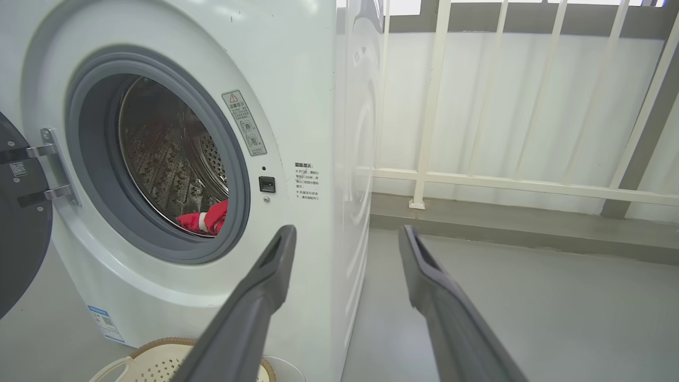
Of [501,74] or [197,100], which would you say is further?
[501,74]

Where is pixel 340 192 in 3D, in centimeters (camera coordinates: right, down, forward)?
(0.4, 0.3, 33.6)

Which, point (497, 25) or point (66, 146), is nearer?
point (66, 146)

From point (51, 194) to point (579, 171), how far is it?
1.601m

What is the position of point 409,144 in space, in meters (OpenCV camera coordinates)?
(0.299, -0.191, 1.075)

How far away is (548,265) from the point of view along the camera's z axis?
896 mm

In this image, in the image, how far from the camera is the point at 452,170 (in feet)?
3.608

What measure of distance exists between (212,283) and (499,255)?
0.977m

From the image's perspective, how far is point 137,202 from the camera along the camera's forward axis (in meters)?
0.497

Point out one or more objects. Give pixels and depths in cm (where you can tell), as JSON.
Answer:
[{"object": "machine", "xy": [345, 231]}, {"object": "white railing", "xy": [478, 180], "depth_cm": 103.4}, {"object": "grey ring", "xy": [205, 222]}]

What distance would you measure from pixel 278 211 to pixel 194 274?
8.86 inches

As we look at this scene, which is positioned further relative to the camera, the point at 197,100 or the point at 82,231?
the point at 82,231

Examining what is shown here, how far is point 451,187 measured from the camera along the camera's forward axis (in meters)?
1.181

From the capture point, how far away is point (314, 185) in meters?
0.306

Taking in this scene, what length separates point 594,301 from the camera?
73.7 centimetres

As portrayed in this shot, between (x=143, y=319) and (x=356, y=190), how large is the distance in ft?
1.642

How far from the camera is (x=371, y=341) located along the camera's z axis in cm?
62.6

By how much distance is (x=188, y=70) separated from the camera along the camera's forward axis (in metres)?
0.309
